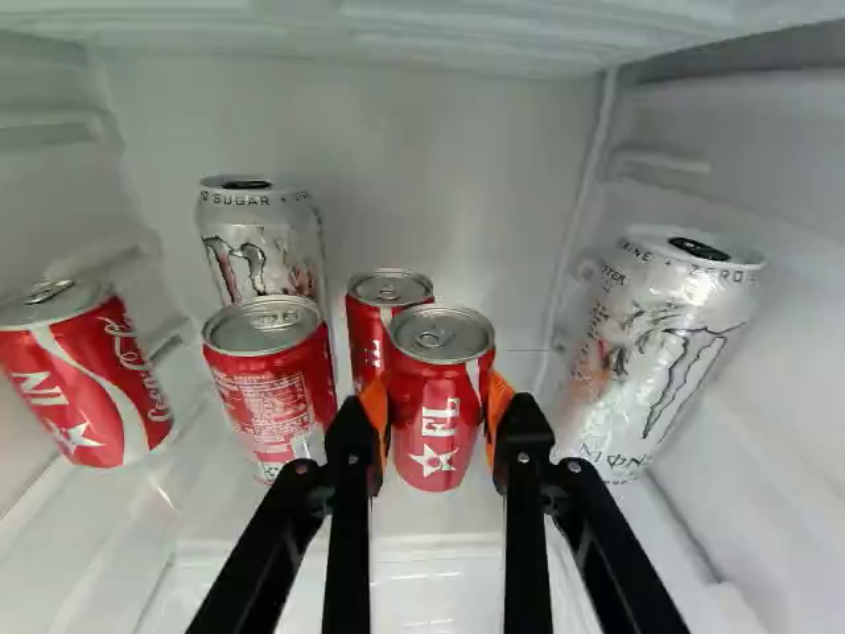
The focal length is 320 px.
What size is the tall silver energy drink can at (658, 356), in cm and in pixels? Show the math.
True size: about 14.0 cm
Opposite edges: (627, 481), (690, 229)
Size in the image = sqrt((690 - 627)^2 + (481 - 229)^2) = 260 px
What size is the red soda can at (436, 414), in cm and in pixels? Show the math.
True size: about 9.7 cm
Opposite edges: (432, 491), (443, 305)
Size in the image = sqrt((443 - 432)^2 + (491 - 305)^2) = 186 px
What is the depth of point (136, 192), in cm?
24.2
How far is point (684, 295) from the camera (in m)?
0.123
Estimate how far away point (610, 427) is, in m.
0.162
